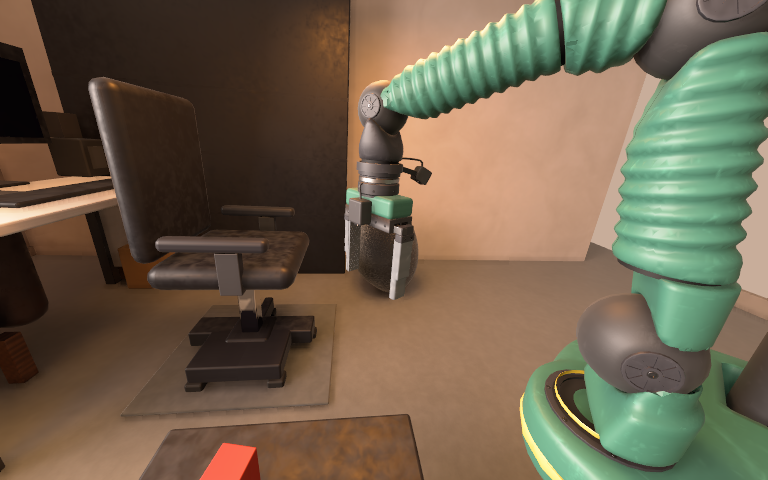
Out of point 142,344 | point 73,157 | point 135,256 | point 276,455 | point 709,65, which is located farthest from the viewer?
point 73,157

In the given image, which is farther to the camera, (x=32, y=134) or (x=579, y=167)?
(x=579, y=167)

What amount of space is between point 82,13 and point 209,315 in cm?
186.2

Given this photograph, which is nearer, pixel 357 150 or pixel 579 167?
pixel 357 150

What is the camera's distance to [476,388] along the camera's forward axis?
127.4 centimetres

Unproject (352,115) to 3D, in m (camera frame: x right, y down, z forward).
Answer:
(-0.253, -1.000, 2.189)

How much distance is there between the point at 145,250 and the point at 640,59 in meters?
1.29

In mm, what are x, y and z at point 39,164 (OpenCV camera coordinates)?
(-2584, -566, 2044)

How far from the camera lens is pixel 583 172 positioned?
2.60 meters

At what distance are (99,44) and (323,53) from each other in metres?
1.29

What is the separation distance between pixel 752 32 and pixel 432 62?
0.24 metres

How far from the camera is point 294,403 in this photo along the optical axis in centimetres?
112.2

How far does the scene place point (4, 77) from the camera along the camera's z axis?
1.32 metres

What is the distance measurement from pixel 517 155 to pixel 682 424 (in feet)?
8.41

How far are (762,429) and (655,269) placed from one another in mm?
306

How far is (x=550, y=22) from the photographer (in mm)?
246

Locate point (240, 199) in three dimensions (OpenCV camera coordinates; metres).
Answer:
(-1.046, -0.295, 1.986)

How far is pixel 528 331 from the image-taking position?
1.71m

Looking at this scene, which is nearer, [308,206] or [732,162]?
[732,162]

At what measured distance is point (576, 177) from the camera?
8.540 ft

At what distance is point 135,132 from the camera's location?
2.869 ft

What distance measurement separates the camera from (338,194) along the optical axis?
205.9cm

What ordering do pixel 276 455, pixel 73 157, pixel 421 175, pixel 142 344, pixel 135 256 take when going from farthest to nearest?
1. pixel 73 157
2. pixel 142 344
3. pixel 135 256
4. pixel 276 455
5. pixel 421 175
